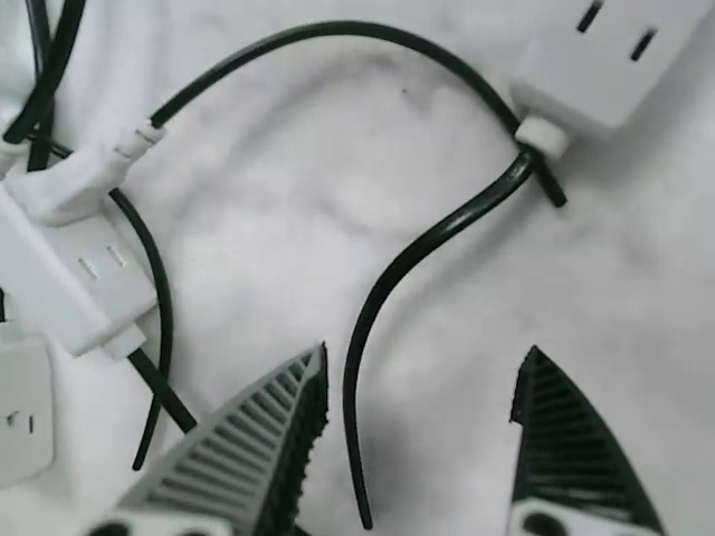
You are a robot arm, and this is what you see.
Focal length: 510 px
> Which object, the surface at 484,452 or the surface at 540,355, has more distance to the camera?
The surface at 484,452
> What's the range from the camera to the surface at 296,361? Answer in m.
Approximately 0.121 m
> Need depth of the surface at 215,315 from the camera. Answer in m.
Approximately 0.145 m
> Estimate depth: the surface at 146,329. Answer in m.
Approximately 0.150 m
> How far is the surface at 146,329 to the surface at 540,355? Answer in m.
Approximately 0.108 m
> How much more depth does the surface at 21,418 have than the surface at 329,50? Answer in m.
Approximately 0.033 m
